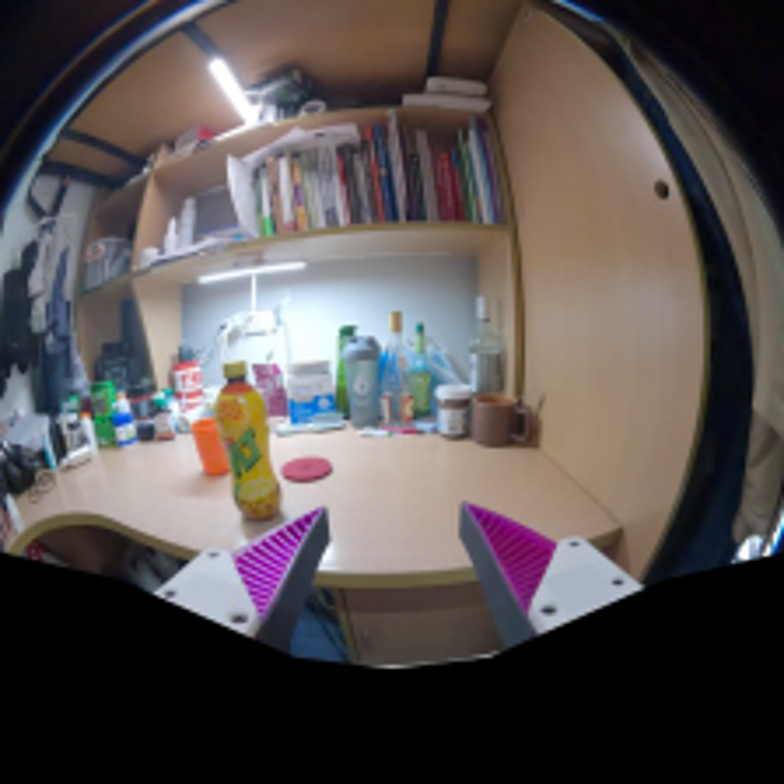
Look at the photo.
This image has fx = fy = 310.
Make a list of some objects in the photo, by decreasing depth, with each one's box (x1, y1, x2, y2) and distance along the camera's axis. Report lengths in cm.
green bottle: [410, 322, 430, 416], 76.5 cm
clear glass bottle: [378, 312, 413, 424], 72.3 cm
gray shaker bottle: [343, 336, 382, 427], 70.5 cm
clear glass bottle: [469, 298, 504, 392], 69.8 cm
brown mug: [472, 396, 539, 448], 58.5 cm
book: [318, 147, 340, 228], 58.4 cm
red round coaster: [280, 458, 332, 483], 50.1 cm
orange plastic cup: [192, 416, 231, 476], 46.1 cm
yellow drink bottle: [217, 360, 280, 522], 31.0 cm

